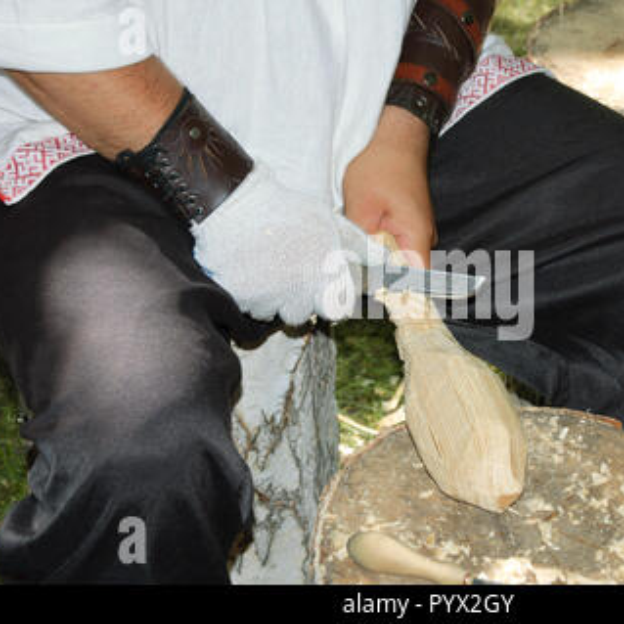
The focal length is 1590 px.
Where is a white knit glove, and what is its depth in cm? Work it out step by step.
Pixel: (282, 251)
Edge pixels: (206, 220), (355, 282)
Span in pixels = √((355 − 206)² + (282 − 220)²) = 161 px
True span ≈ 11.6 cm
Distance from the camera = focal length × true span ÷ span in pixels = 1590 × 11.6 ÷ 161 = 114.6 cm
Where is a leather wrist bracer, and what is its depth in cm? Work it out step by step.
Pixel: (190, 161)
Edge pixels: (122, 151), (247, 175)
Span in pixels = √((247 − 122)² + (175 − 151)²) = 127 px
True span ≈ 9.1 cm
Distance from the camera = focal length × true span ÷ span in pixels = 1590 × 9.1 ÷ 127 = 113.9 cm
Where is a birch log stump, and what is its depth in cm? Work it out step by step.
Pixel: (286, 450)
Edge pixels: (274, 583), (294, 337)
Span in pixels = √((294 − 274)² + (583 − 337)²) = 247 px
True span ≈ 20.6 cm
Distance from the camera = focal length × true span ÷ span in pixels = 1590 × 20.6 ÷ 247 = 132.6 cm
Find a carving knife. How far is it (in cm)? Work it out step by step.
Pixel: (398, 274)
Edge pixels: (343, 245), (472, 296)
Span in pixels = √((472 − 343)² + (296 − 245)²) = 139 px
True span ≈ 10.3 cm
Distance from the camera = focal length × true span ÷ span in pixels = 1590 × 10.3 ÷ 139 = 117.8 cm
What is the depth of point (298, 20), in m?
1.191
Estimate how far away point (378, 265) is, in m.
1.171
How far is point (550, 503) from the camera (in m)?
1.086
